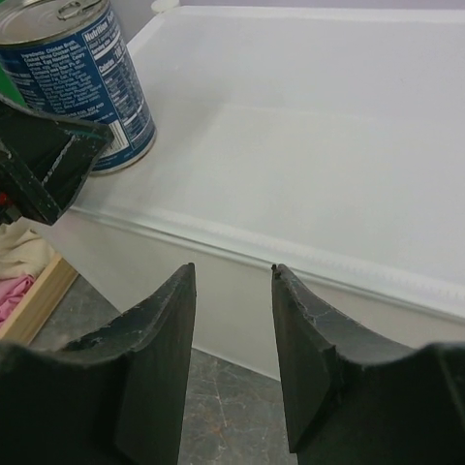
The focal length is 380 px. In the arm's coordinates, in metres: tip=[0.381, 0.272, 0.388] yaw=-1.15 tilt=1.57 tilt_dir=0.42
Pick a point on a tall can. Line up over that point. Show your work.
Tall can: pixel (61, 50)
Going straight down, the gripper lands at: (257, 342)
Offset right in the image ≈ -0.098 m
Offset up in the image ≈ 0.147 m
Image right, in the arm's axes = (cos(yaw), sin(yaw)) = (cos(-1.15), sin(-1.15)) = (0.408, -0.913)
Image up, in the arm's axes = (-sin(yaw), cos(yaw)) = (0.913, 0.408)
Move = offset right × image right + offset up × image up = -0.098 × (0.408, -0.913) + 0.147 × (0.913, 0.408) = (0.094, 0.149) m
Target = tip + move = (0.381, 0.272) + (0.094, 0.149) = (0.475, 0.421) m
Length of the move = √(0.094² + 0.149²) = 0.176 m
Lined up before moving (within 0.02 m)? 0.176 ≥ 0.02, so no
